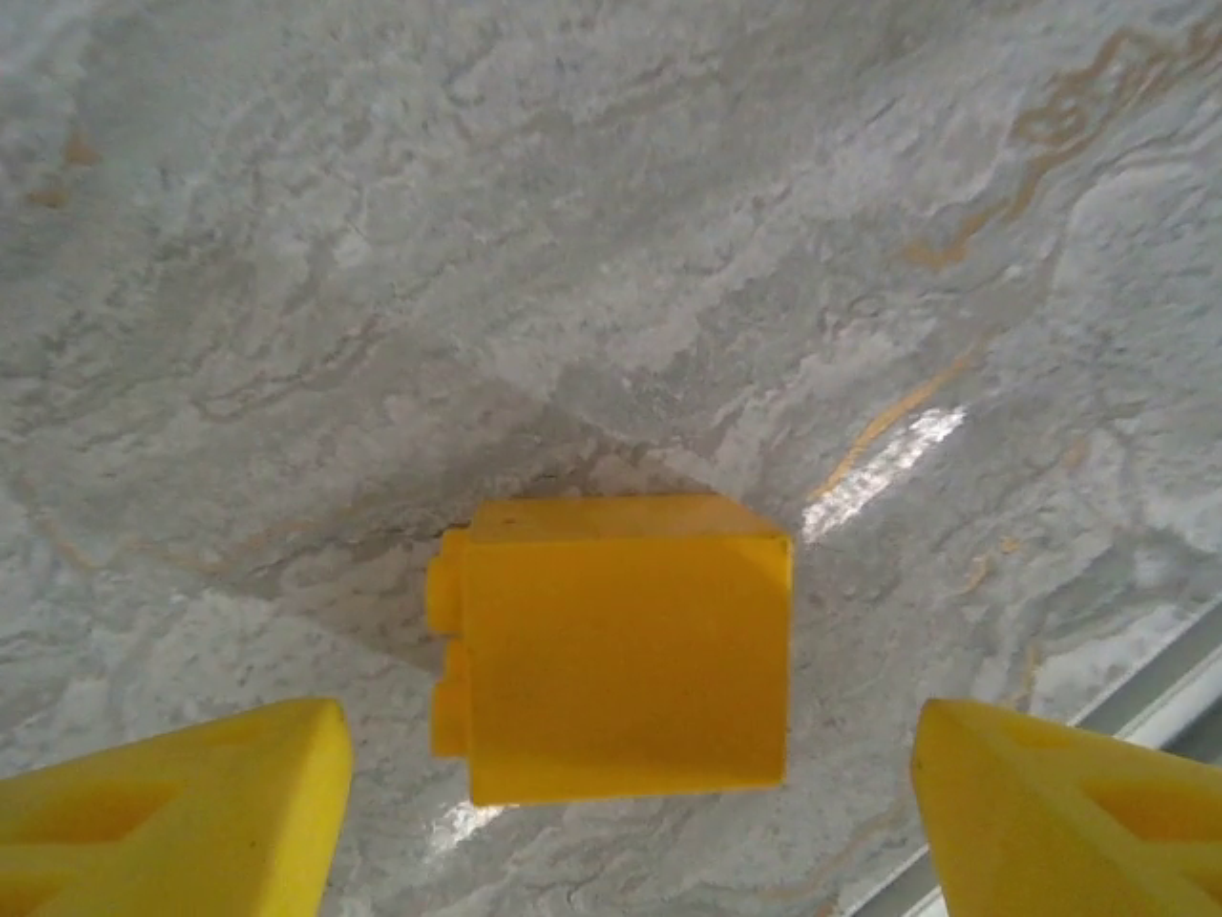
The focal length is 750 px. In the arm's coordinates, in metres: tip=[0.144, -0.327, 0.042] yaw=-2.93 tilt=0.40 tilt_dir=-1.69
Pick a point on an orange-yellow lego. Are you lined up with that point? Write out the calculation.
Orange-yellow lego: pixel (621, 640)
Where the gripper would land: (630, 741)
Gap right in the picture ≈ -0.001 m
Gap up in the picture ≈ 0.014 m
Picture right, in the arm's axes = (cos(yaw), sin(yaw)) = (cos(-2.93), sin(-2.93)) = (-0.978, -0.210)
Picture up, in the arm's axes = (-sin(yaw), cos(yaw)) = (0.210, -0.978)
Move = gap right * picture right + gap up * picture up = -0.001 * (-0.978, -0.210) + 0.014 * (0.210, -0.978) = (0.004, -0.013) m
New position = tip + move = (0.144, -0.327) + (0.004, -0.013) = (0.148, -0.340) m
Length of the move = sqrt(0.004^2 + (-0.013)^2) = 0.014 m
Lined up (within 0.02 m)? 0.014 < 0.02, so yes
